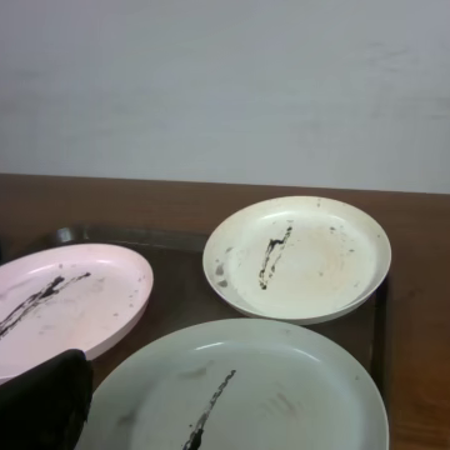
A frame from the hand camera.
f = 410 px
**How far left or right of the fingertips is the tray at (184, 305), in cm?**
9.6cm left.

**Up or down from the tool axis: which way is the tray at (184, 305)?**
Down.

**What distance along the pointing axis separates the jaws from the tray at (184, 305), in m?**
0.248m.

